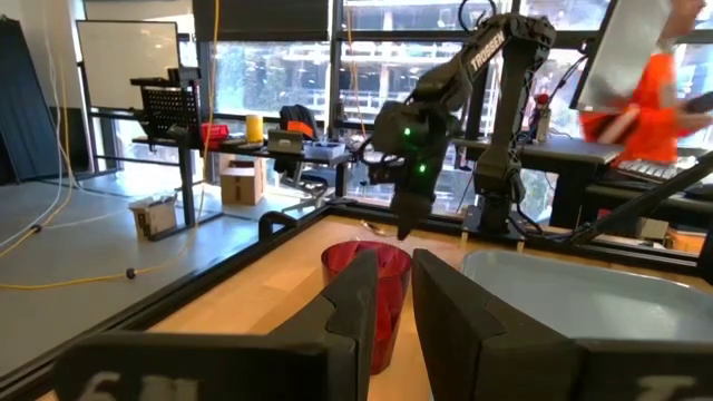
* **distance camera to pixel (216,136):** 2.26 m
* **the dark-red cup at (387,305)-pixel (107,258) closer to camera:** the dark-red cup at (387,305)
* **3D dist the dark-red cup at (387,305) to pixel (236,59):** 3.44 m
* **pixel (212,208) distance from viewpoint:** 3.04 m
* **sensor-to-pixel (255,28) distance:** 3.08 m
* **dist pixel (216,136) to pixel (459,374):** 2.42 m
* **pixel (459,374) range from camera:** 0.07 m
